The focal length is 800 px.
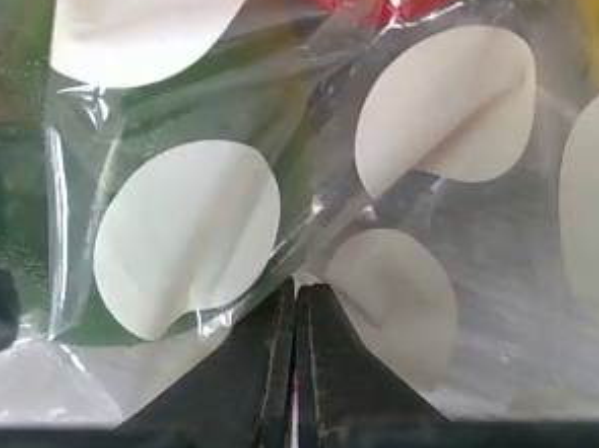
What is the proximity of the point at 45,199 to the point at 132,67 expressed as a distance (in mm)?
26

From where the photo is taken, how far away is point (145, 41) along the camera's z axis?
116 millimetres

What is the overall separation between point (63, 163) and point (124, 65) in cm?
1.9

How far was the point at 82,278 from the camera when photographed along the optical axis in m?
0.126

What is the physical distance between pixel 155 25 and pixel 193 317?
0.046m

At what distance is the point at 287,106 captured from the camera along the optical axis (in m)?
0.121

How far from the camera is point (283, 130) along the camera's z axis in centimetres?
12.1

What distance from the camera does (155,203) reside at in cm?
12.1

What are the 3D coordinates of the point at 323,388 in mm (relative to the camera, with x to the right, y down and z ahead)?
(3, 19, 92)

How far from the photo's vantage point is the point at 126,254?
0.123 meters

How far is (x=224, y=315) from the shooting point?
0.427ft

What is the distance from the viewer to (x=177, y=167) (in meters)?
0.119

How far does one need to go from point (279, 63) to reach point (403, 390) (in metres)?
0.053

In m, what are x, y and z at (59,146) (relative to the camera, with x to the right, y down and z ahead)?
(-0.037, -0.012, 0.122)

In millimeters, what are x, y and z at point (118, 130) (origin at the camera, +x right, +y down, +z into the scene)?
(-27, -14, 119)

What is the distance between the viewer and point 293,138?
4.81 inches
